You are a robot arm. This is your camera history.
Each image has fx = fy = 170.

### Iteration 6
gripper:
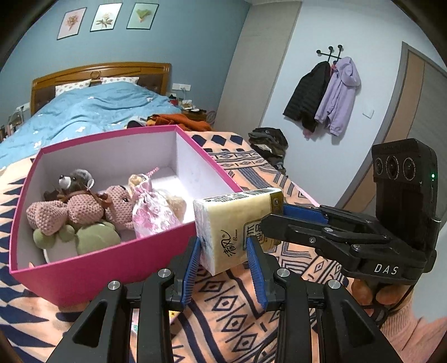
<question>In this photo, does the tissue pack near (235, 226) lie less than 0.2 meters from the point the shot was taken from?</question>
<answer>Yes</answer>

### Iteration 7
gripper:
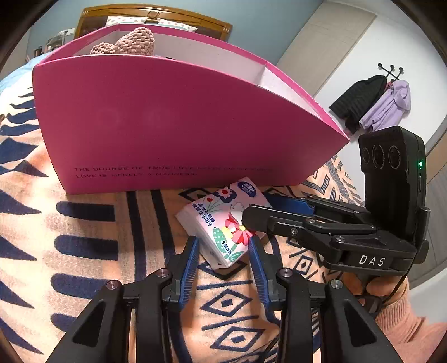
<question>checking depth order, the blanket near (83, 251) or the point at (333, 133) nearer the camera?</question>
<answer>The blanket near (83, 251)</answer>
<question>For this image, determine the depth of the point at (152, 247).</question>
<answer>Around 0.114 meters</answer>
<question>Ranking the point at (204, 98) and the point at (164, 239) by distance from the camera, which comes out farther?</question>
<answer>The point at (164, 239)</answer>
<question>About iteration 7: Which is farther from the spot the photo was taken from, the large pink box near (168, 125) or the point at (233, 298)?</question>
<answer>The point at (233, 298)</answer>
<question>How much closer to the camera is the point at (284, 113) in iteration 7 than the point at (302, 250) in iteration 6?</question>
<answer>0.205 meters</answer>

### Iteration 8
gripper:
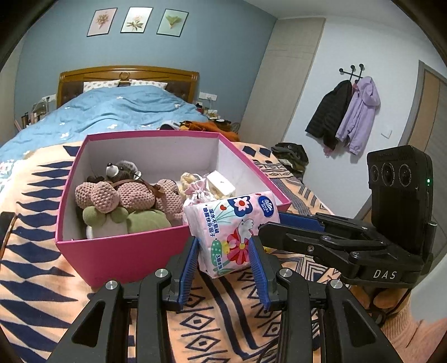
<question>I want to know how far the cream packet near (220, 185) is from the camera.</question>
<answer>Around 0.282 meters</answer>
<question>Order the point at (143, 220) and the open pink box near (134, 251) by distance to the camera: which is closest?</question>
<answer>The open pink box near (134, 251)</answer>
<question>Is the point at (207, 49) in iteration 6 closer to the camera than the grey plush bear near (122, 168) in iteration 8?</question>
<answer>No</answer>
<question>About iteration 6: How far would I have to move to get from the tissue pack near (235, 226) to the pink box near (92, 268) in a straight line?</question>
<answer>Around 0.130 meters</answer>
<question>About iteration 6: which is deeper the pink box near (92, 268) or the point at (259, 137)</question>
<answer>The point at (259, 137)</answer>
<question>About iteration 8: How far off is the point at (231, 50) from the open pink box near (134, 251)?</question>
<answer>Around 2.457 meters</answer>
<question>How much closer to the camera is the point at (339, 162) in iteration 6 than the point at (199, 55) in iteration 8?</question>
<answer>0.384 meters</answer>
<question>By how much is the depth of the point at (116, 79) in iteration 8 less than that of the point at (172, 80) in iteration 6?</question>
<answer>0.425 meters</answer>
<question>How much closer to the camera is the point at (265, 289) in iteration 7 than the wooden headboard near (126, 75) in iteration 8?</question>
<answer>1.245 meters</answer>
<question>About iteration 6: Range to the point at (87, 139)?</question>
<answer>Around 0.220 meters</answer>
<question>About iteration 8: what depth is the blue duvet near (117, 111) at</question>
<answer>Around 0.936 meters</answer>
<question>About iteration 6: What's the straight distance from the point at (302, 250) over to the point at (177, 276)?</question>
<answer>Around 0.301 meters</answer>
